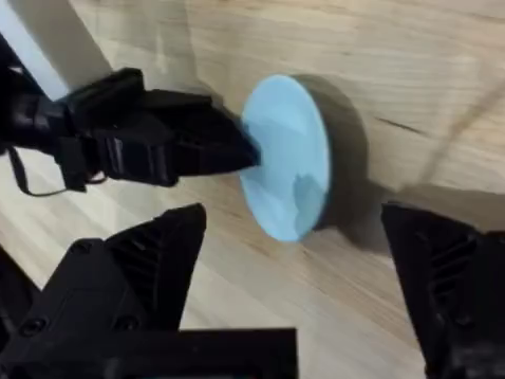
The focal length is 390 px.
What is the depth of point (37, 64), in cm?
25.7
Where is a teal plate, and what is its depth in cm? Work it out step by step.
Location: (287, 183)
Edge pixels: (283, 240), (289, 76)
Span in the image = √((289 - 283)² + (240 - 76)²) = 164 px
Real span ≈ 11.3 cm
Depth = focal length · real span / span in the image = 390 · 11.3 / 164 = 26.9 cm
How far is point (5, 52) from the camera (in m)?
0.270
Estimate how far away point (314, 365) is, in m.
0.313
